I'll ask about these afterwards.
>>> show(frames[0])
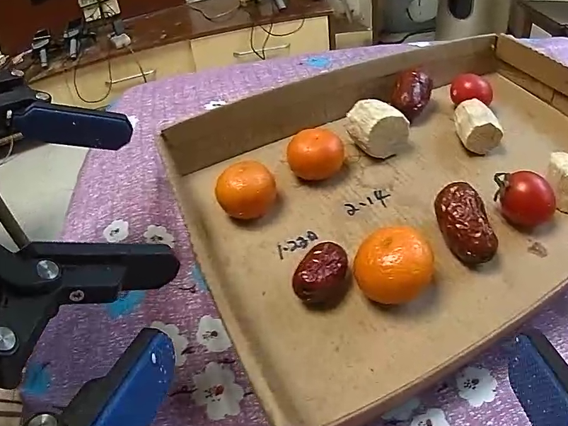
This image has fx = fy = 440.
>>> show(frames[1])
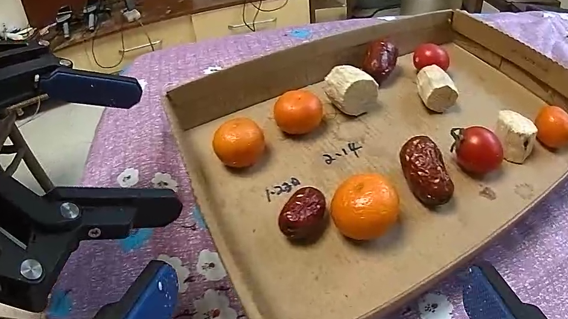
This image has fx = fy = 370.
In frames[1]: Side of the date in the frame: right.
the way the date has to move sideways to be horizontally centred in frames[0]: left.
